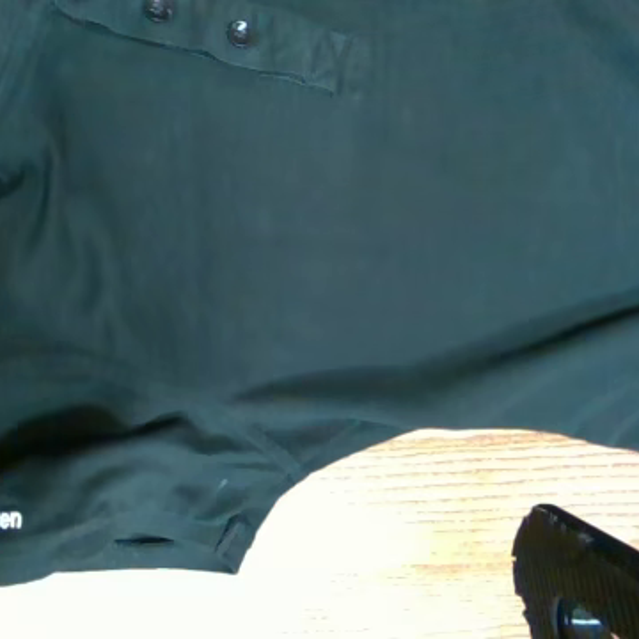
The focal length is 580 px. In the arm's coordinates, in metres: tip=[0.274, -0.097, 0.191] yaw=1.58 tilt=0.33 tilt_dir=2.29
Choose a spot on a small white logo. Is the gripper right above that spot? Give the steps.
Small white logo: at (2, 520)
Spot straight below the gripper: (143, 295)
Offset right in the picture ≈ -0.073 m
Offset up in the picture ≈ -0.108 m
Picture right, in the arm's axes = (cos(yaw), sin(yaw)) = (cos(1.58), sin(1.58)) = (-0.009, 1.000)
Picture up, in the arm's axes = (-sin(yaw), cos(yaw)) = (-1.000, -0.009)
Move = offset right * picture right + offset up * picture up = -0.073 * (-0.009, 1.000) + (-0.108) * (-1.000, -0.009) = (0.109, -0.072) m
New position = tip + move = (0.274, -0.097) + (0.109, -0.072) = (0.383, -0.169) m
Length of the move = sqrt(0.109^2 + (-0.072)^2) = 0.131 m
Lined up (within 0.02 m)? 0.131 >= 0.02, so no
